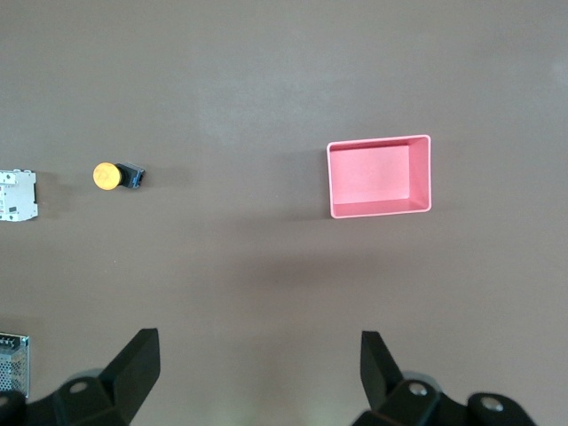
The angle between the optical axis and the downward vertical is 10°.
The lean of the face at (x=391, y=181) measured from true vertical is 89°.
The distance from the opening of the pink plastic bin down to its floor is 65 mm.
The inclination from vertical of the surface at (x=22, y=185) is 3°.
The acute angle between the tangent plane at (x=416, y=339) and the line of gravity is 90°.
